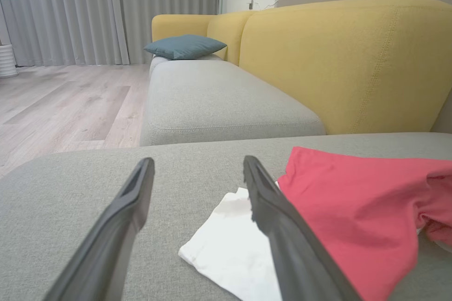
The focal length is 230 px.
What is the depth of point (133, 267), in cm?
22.0
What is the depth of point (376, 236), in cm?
19.8
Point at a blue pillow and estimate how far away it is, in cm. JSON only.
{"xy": [188, 47], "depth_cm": 161.8}
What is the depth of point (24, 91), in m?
2.13
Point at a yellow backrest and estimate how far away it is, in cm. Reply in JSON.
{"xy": [361, 56], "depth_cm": 59.9}
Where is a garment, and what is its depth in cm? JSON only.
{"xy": [365, 199], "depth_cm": 21.1}
